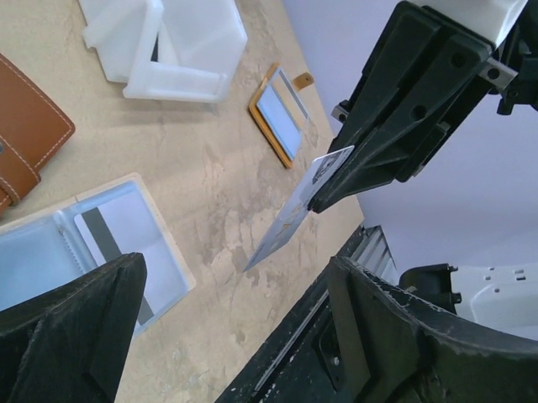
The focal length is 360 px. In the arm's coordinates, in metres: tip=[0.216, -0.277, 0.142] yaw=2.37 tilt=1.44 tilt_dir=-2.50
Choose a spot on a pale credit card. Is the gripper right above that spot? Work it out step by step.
Pale credit card: at (326, 164)
Going straight down, the gripper lands at: (74, 313)
Gap right in the picture ≈ 0.045 m
Gap up in the picture ≈ 0.065 m
Picture right, in the arm's axes = (cos(yaw), sin(yaw)) = (cos(2.37), sin(2.37)) = (-0.717, 0.697)
Picture up, in the arm's axes = (-sin(yaw), cos(yaw)) = (-0.697, -0.717)
Move = gap right · picture right + gap up · picture up = 0.045 · (-0.717, 0.697) + 0.065 · (-0.697, -0.717) = (-0.078, -0.015) m
Target = tip + move = (0.216, -0.277) + (-0.078, -0.015) = (0.138, -0.292) m
Distance to move = √((-0.078)² + (-0.015)²) = 0.079 m
Lined up (within 0.02 m)? 0.079 ≥ 0.02, so no
